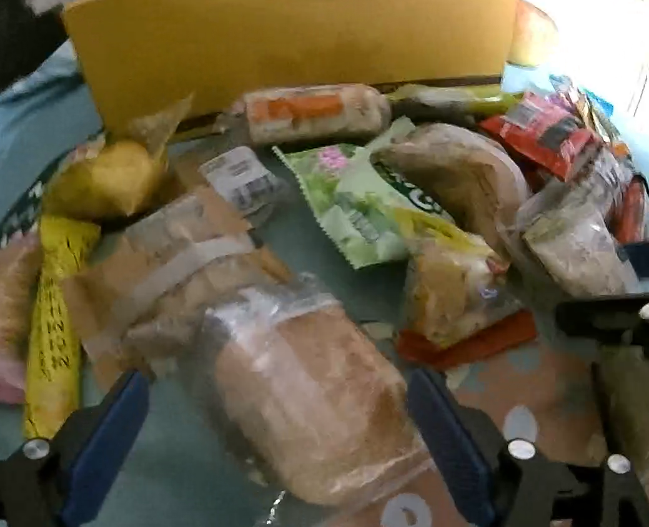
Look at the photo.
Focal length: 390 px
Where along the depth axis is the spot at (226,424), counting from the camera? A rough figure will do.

11 cm

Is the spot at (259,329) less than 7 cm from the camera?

nope

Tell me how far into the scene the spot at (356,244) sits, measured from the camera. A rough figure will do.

15 cm

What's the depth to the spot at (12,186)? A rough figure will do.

24 cm

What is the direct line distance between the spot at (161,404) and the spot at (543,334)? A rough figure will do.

17 cm

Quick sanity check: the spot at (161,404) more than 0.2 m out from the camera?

nope

